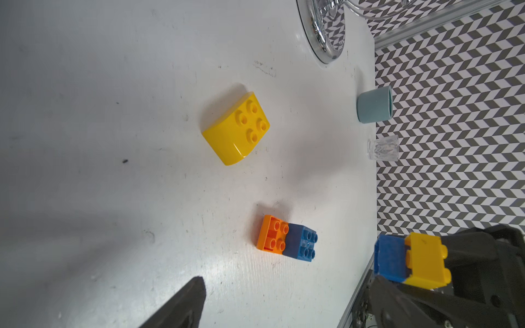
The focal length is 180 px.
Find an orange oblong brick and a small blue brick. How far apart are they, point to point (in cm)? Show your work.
Orange oblong brick: pixel (274, 229), depth ≈ 18.6 cm
Small blue brick: pixel (301, 237), depth ≈ 19.4 cm
Gap in the image plane ≈ 3.0 cm
Depth gap = 19.4 - 18.6 = 0.8 cm
Total distance = sqrt(gap in the image plane^2 + depth gap^2) = sqrt(3.0^2 + 0.8^2) = 3.1 cm
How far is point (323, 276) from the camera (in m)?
0.32
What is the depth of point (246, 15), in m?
0.18
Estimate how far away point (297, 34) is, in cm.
25.9
